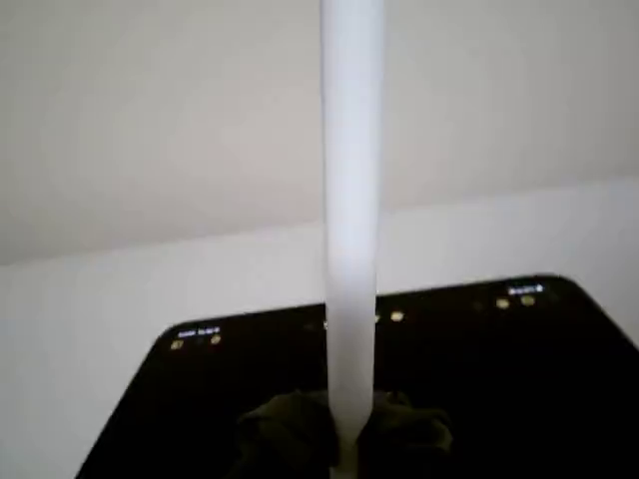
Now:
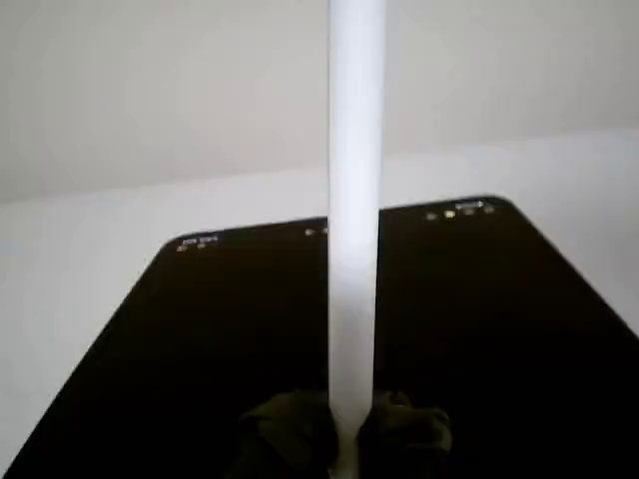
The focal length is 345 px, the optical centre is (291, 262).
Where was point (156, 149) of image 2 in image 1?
[161, 211]
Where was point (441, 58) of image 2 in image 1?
[469, 106]
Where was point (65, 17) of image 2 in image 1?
[62, 82]
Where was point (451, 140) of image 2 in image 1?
[484, 191]
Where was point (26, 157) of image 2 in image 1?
[27, 223]
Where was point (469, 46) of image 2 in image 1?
[500, 92]
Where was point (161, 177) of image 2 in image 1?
[167, 239]
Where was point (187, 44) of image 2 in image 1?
[191, 105]
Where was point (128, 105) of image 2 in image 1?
[131, 168]
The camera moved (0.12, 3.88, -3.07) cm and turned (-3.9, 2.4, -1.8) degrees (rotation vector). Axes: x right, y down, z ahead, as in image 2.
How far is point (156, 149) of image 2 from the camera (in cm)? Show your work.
Same point in image 1: (161, 211)
Lens distortion: small
Without the rotation = (161, 211) rotated by (3.9, -2.4, 1.8) degrees = (144, 181)
Shift in y = 181 - 149 = 32 px
Pixels from centre = 181 - 262 = -81 px
Depth = (focal length * move down - pixels from centre * move ahead) / shift = (345 * 3.88 - (-81) * (-3.07)) / 32 = (1338.6 - 248.67) / 32 = 1089.93 / 32 = 34.1 cm
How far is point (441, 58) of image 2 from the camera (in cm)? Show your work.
Same point in image 1: (469, 106)
Lens distortion: small
Without the rotation = (469, 106) rotated by (3.9, -2.4, 1.8) degrees = (462, 86)
Shift in y = 86 - 58 = 28 px
Pixels from centre = 86 - 262 = -176 px
Depth = (focal length * move down - pixels from centre * move ahead) / shift = (345 * 3.88 - (-176) * (-3.07)) / 28 = (1338.6 - 540.32) / 28 = 798.28 / 28 = 28.5 cm
